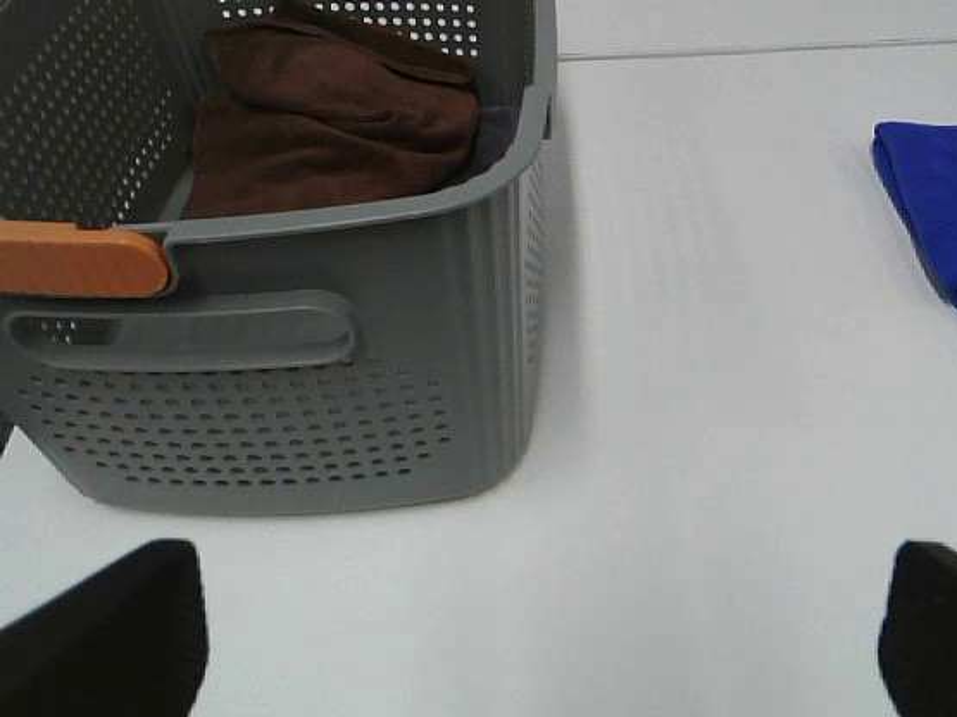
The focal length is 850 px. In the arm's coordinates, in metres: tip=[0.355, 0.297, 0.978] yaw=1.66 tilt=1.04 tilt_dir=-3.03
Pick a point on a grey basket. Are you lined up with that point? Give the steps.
Grey basket: pixel (293, 362)
Spot straight below the gripper: below the picture
Offset right in the picture: about -0.093 m
Offset up in the picture: about 0.142 m
Picture right, in the arm's axes = (cos(yaw), sin(yaw)) = (cos(1.66), sin(1.66)) = (-0.089, 0.996)
Picture up, in the arm's axes = (-sin(yaw), cos(yaw)) = (-0.996, -0.089)
Move = offset right * picture right + offset up * picture up = -0.093 * (-0.089, 0.996) + 0.142 * (-0.996, -0.089) = (-0.133, -0.105) m
Goal = tip + move = (0.355, 0.297) + (-0.133, -0.105) = (0.222, 0.192) m
Distance to move = sqrt((-0.133)^2 + (-0.105)^2) = 0.169 m
Lined up (within 0.02 m)? 0.169 >= 0.02, so no
